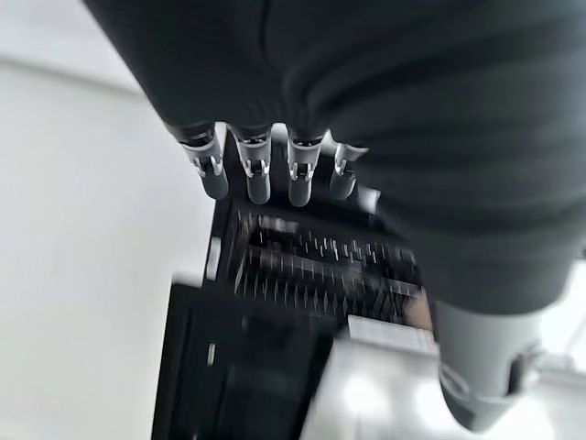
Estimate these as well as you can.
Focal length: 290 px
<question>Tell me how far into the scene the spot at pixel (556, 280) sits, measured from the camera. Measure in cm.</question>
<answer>7.5 centimeters</answer>
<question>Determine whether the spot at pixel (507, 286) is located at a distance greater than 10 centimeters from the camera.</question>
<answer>No</answer>
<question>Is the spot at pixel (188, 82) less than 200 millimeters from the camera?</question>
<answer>Yes</answer>
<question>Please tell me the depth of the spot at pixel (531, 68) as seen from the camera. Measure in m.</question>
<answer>0.046 meters</answer>
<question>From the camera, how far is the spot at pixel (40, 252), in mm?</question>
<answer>509 millimeters</answer>
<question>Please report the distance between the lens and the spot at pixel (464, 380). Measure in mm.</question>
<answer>110 millimeters</answer>
